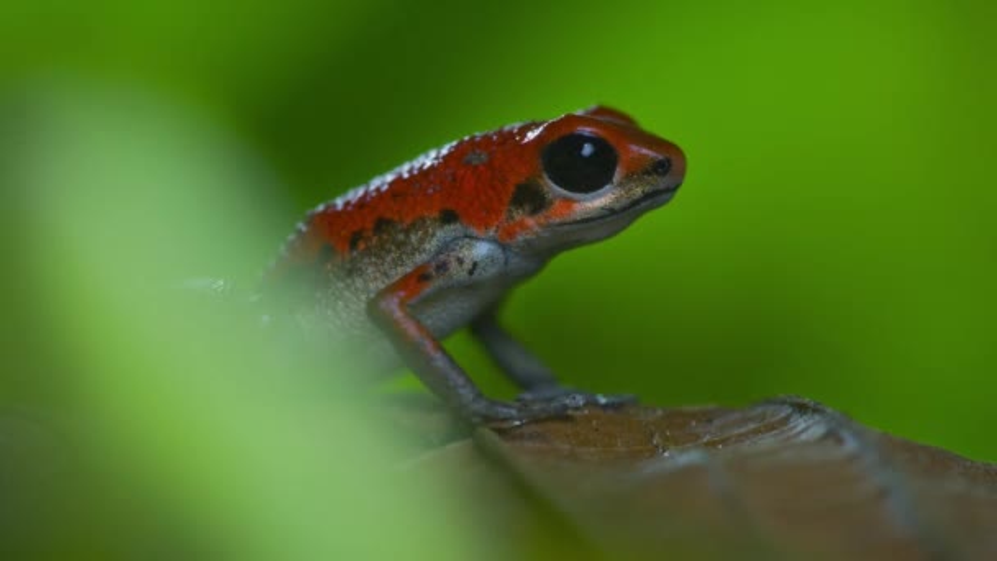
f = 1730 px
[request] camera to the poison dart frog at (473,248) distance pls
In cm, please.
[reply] Approximately 7.5 cm.
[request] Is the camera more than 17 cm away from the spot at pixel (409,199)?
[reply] no
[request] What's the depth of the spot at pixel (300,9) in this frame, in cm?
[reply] I'd estimate 7.4 cm.
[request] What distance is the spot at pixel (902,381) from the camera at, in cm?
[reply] About 7.9 cm from the camera.
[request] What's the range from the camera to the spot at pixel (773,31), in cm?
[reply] Roughly 7.8 cm from the viewpoint.
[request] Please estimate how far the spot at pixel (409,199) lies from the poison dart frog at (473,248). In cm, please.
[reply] It comes to 0.4 cm.
